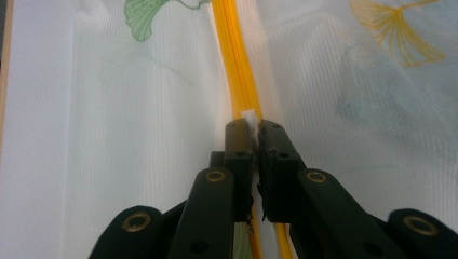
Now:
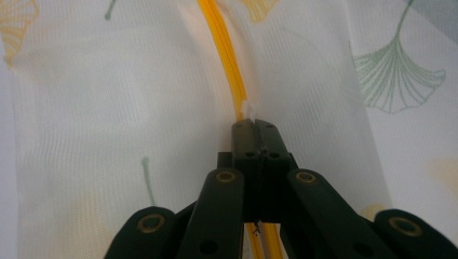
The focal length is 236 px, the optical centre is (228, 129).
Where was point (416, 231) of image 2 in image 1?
on the gripper
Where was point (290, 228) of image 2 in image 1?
on the gripper
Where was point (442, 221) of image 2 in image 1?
out of view
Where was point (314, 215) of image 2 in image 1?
on the gripper
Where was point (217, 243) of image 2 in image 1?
on the gripper
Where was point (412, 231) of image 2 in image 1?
on the gripper
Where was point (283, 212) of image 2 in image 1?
on the gripper
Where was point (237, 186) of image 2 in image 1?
on the gripper
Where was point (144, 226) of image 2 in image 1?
on the gripper
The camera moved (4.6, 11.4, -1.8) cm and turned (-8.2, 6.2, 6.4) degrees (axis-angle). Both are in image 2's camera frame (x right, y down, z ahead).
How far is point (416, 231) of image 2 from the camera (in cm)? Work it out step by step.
In image 1: it moves with the camera, so can't triangulate
Depth ≈ 5.4 cm
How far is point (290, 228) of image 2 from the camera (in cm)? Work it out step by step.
In image 1: it moves with the camera, so can't triangulate
Depth ≈ 7.2 cm
